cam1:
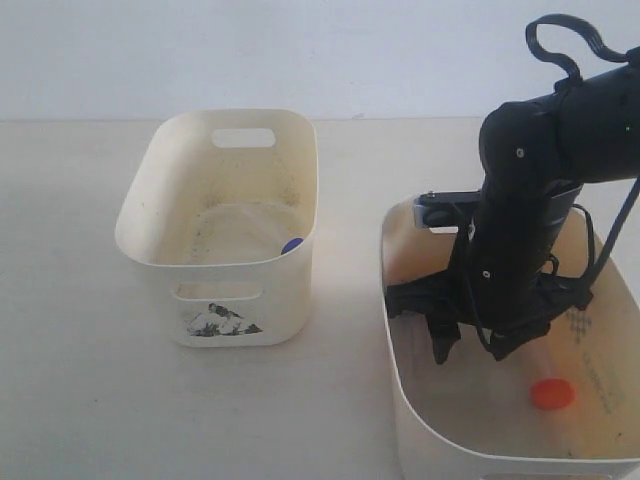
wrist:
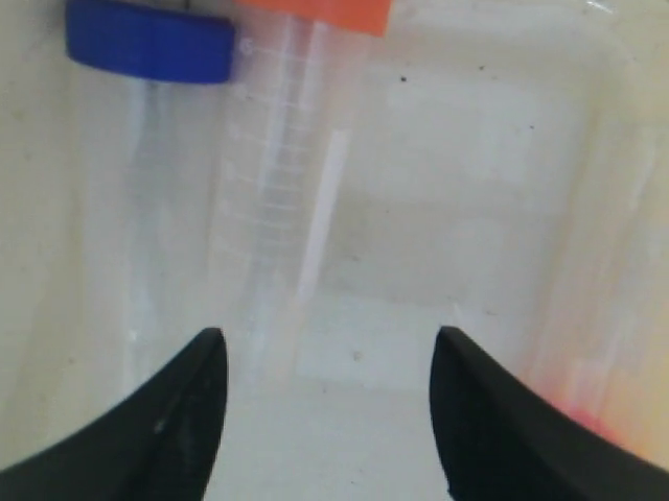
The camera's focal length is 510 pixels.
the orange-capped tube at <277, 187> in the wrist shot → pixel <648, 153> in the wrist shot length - 9.3 cm
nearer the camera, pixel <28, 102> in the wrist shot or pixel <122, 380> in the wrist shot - pixel <28, 102> in the wrist shot
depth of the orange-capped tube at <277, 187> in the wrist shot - 13.8 cm
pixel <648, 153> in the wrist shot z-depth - 12.8 cm
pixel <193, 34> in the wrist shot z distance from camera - 10.6 cm
